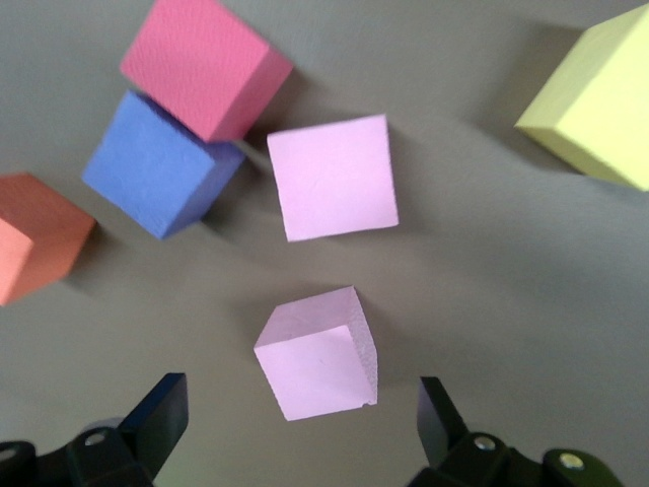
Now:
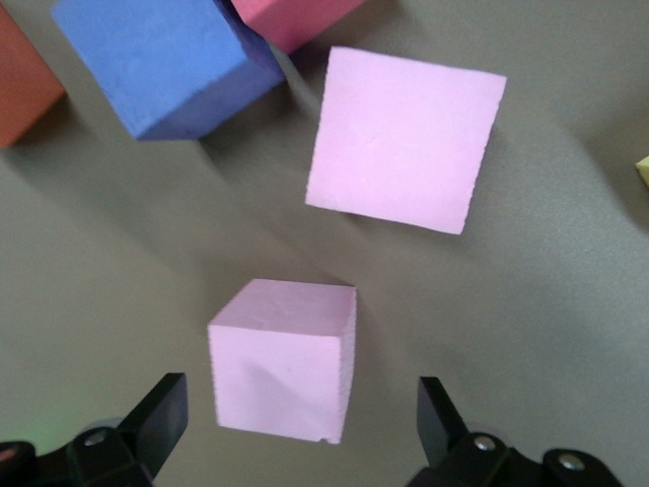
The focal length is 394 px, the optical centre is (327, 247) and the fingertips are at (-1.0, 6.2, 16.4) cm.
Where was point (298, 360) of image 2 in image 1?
[324, 351]
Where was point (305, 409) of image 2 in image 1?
[343, 386]
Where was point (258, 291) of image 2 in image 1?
[282, 314]
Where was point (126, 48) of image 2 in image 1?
[136, 183]
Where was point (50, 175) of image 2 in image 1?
[102, 284]
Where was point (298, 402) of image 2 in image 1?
[336, 382]
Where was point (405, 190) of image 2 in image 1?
[349, 209]
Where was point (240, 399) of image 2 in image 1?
[294, 395]
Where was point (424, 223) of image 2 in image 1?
[371, 226]
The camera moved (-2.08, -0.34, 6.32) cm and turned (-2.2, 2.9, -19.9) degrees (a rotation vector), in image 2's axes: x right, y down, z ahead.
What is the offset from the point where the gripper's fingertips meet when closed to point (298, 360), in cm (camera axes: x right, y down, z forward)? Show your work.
Same point in image 1: (324, 351)
Lens distortion: small
With the camera's turn undone = (324, 351) rotated by (2.2, -2.9, 19.9) degrees = (272, 325)
Disparity in y = 325 - 360 = -35 px
Pixels from centre = 325 - 247 = 78 px
Depth = (focal length * move down - pixels from centre * move ahead) / disparity = (394 * (-0.34) - 78 * 6.32) / (-35) = (-133.96 - 492.96) / (-35) = -626.92 / (-35) = 17.9 cm
Right of the camera = (x - centre x) * depth / focal length = (298 - 327) * 17.9 / 394 = -1.3 cm
Down from the camera = (y - centre y) * depth / focal length = (360 - 247) * 17.9 / 394 = 5.1 cm
From the fingertips = (right, down, depth) - fingertips = (-1.3, 5.1, 17.9) - (-1.0, 6.2, 16.4) = (-0.3, -1.1, 1.5) cm
Would closing now pinch that exact spot? no
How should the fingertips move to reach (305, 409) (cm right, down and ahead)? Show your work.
Same point in image 1: (343, 386)
Lens distortion: small
With the camera's turn undone = (343, 386) rotated by (2.2, -2.9, 19.9) degrees = (278, 364)
Disparity in y = 364 - 409 = -45 px
Pixels from centre = 364 - 247 = 117 px
Depth = (focal length * move down - pixels from centre * move ahead) / disparity = (394 * (-0.34) - 117 * 6.32) / (-45) = (-133.96 - 739.44) / (-45) = -873.4 / (-45) = 19.4 cm
Right of the camera = (x - centre x) * depth / focal length = (305 - 327) * 19.4 / 394 = -1.1 cm
Down from the camera = (y - centre y) * depth / focal length = (409 - 247) * 19.4 / 394 = 8.0 cm
From the fingertips = (right, down, depth) - fingertips = (-1.1, 8.0, 19.4) - (-1.0, 6.2, 16.4) = (-0.1, 1.8, 3.0) cm
Would closing now pinch that exact spot? no
